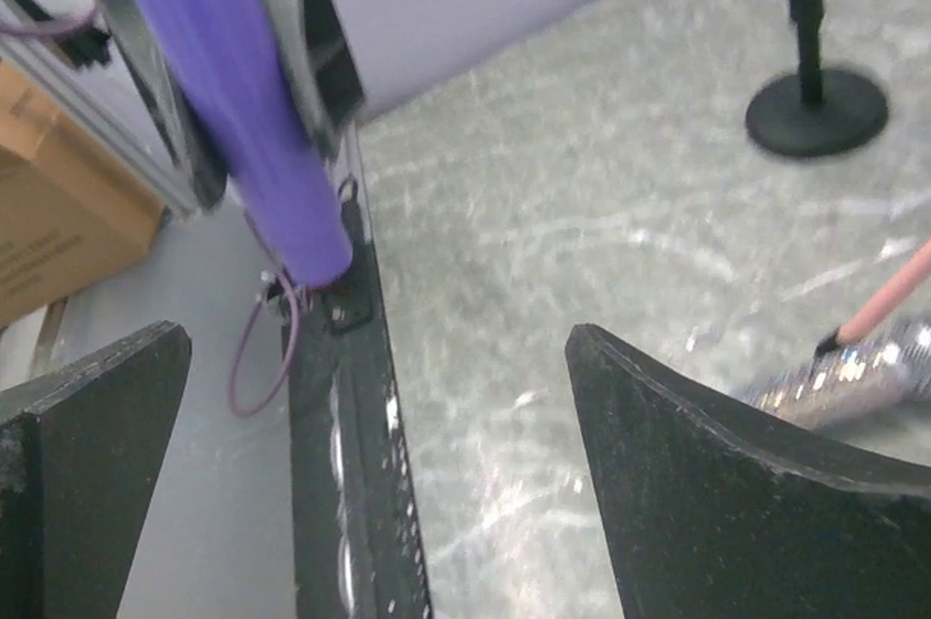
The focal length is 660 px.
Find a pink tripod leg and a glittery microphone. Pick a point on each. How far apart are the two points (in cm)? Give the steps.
Pink tripod leg: at (890, 298), depth: about 41.1 cm
Glittery microphone: at (913, 363), depth: about 40.3 cm
Offset across the image: about 4.0 cm
Depth offset = 41.1 - 40.3 = 0.8 cm
Straight-line distance = sqrt(offset across the image^2 + depth offset^2) = sqrt(4.0^2 + 0.8^2) = 4.1 cm
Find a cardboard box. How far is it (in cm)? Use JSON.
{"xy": [31, 221], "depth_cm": 94.3}
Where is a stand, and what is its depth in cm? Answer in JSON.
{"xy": [818, 112], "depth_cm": 57.4}
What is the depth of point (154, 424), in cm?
13.0
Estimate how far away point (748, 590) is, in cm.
7.2
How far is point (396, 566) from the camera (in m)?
0.528
